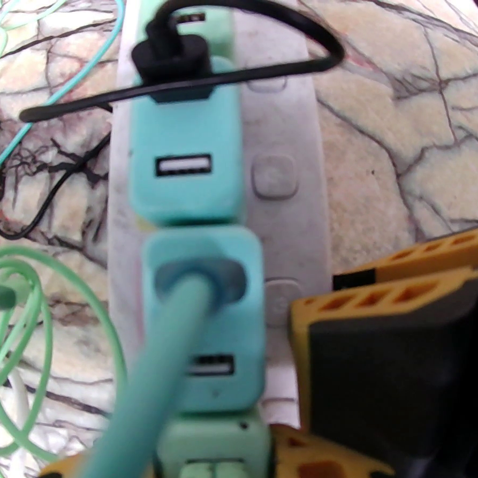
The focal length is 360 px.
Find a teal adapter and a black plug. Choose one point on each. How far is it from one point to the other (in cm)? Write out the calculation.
Teal adapter: at (185, 175), depth ~ 7.3 cm
Black plug: at (168, 55), depth ~ 6.0 cm
Offset in the image plane ~ 2.2 cm
Depth offset = 7.3 - 6.0 = 1.3 cm
Straight-line distance = sqrt(offset in the image plane**2 + depth offset**2) = sqrt(2.2**2 + 1.3**2) = 2.6 cm
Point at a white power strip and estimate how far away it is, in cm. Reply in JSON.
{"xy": [285, 183], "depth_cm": 11.7}
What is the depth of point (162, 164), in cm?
7.4
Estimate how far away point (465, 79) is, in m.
0.14
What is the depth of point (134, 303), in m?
0.12
